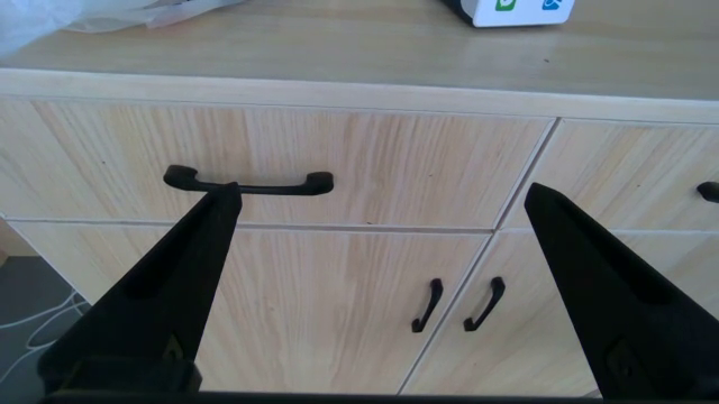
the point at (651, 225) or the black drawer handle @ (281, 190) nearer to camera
The black drawer handle @ (281, 190).

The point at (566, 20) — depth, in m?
0.310 m.

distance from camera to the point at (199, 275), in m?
0.094 m.

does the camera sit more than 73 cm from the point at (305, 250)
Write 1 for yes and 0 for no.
0

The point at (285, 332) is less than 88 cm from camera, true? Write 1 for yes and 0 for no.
1

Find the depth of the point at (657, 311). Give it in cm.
7.5 cm.

